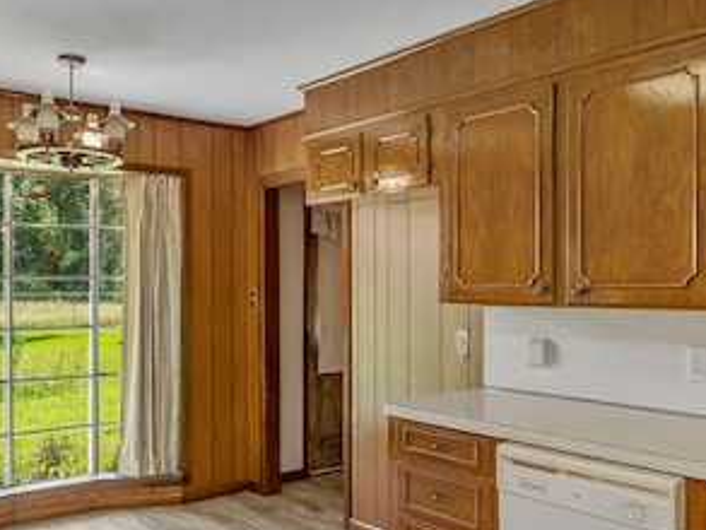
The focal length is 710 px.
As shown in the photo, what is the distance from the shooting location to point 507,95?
115 inches

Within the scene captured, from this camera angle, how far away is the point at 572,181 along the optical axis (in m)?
2.69

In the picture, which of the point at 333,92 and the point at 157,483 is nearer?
the point at 333,92

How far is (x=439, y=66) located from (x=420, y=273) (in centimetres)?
113

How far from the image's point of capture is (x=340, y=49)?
3.35m

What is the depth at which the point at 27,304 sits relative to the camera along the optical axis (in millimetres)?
4383

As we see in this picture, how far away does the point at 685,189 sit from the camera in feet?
7.80

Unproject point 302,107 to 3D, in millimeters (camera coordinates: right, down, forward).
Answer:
(-312, -977, 4496)

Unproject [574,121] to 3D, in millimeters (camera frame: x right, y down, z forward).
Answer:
(832, -532, 2685)

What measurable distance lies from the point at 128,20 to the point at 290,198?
7.60 feet

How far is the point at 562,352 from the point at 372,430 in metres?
1.44

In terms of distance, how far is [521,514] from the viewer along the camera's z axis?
2.46 meters

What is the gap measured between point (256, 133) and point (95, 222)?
1251 mm

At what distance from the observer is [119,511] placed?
14.8 ft

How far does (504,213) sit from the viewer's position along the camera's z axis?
9.61ft

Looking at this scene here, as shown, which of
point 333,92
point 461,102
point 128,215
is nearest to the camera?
point 461,102

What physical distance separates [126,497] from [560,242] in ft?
11.0

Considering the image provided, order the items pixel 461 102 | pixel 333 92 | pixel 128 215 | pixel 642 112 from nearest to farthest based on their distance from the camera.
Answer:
pixel 642 112
pixel 461 102
pixel 333 92
pixel 128 215

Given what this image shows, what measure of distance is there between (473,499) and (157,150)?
3108mm

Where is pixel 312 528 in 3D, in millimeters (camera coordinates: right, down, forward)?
(-244, 1600, 4228)

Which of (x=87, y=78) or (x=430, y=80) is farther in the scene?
(x=87, y=78)

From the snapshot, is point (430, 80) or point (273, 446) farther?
point (273, 446)

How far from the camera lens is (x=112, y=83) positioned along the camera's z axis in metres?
3.93
